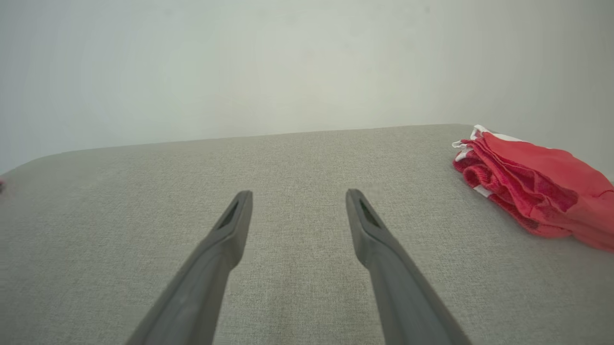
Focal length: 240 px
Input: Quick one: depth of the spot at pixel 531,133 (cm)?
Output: 60.5 centimetres.
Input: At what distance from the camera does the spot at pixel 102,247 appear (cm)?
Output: 23.8 centimetres.
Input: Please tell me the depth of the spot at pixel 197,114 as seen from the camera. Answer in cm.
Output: 61.6 centimetres.
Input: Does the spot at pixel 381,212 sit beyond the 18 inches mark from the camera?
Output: No.
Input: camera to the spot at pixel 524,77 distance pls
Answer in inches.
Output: 21.0 inches.
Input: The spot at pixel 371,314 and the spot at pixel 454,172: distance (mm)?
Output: 223 millimetres.
